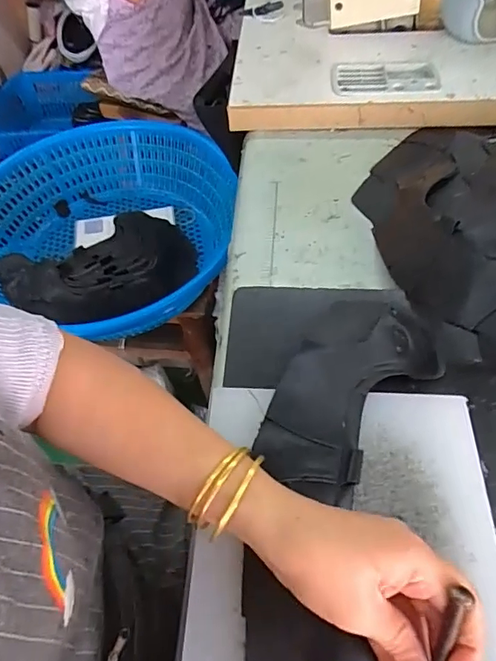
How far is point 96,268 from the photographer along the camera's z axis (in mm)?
838

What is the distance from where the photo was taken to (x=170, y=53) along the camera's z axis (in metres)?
1.043

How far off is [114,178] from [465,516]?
0.946 metres

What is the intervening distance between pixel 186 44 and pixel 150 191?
0.344 meters

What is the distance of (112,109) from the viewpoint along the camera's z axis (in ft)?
3.904

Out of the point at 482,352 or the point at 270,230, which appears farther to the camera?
the point at 270,230

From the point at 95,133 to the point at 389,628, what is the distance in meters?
1.020

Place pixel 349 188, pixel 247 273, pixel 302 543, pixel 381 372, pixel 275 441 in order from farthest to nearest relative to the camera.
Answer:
pixel 349 188 → pixel 247 273 → pixel 381 372 → pixel 275 441 → pixel 302 543

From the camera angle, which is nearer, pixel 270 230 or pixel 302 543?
pixel 302 543

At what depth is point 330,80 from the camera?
674 mm

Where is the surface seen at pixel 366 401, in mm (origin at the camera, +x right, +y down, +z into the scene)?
(91, 54, 360)

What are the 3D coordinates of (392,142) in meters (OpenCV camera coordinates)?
(0.201, -0.263, 0.641)

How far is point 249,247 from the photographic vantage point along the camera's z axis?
0.528m

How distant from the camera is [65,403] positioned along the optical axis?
31.1 cm

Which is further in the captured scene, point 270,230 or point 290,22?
point 290,22

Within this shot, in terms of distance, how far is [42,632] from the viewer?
0.649 feet

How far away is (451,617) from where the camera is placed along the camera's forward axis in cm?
23.7

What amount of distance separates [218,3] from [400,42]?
0.567 m

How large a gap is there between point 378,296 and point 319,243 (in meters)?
0.121

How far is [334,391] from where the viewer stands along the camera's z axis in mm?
359

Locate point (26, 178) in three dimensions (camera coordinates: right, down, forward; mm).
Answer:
(-465, -319, 953)

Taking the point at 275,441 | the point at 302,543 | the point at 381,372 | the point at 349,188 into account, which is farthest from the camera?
the point at 349,188

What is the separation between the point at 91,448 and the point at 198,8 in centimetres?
114.8
